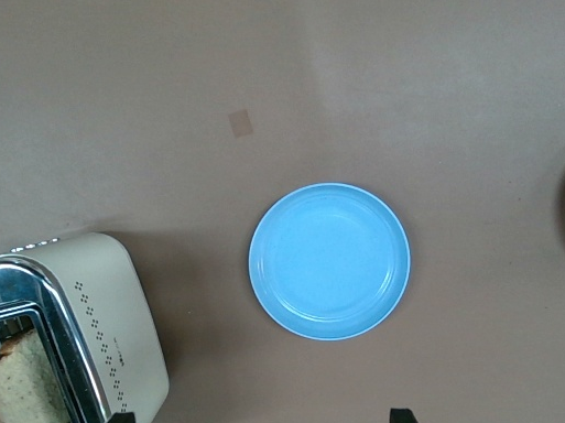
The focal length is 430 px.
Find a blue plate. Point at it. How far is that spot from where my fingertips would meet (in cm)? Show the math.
Where the fingertips would meet: at (266, 419), depth ≈ 16.4 cm
Blue plate: at (329, 248), depth ≈ 54.0 cm
Ahead = object depth - fingertip depth = 54.0 - 16.4 = 37.6 cm
Right of the fingertips ≈ 5.7 cm
Down from the fingertips ≈ -7.5 cm
Distance = √(ahead² + right² + down²) = √(37.6² + 5.7² + (-7.5)²) = 38.8 cm
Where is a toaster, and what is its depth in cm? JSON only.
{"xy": [71, 289], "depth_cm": 39.3}
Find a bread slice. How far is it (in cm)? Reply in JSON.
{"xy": [21, 408], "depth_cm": 37.0}
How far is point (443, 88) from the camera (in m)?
0.51
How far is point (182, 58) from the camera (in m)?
0.50
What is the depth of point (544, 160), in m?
0.52
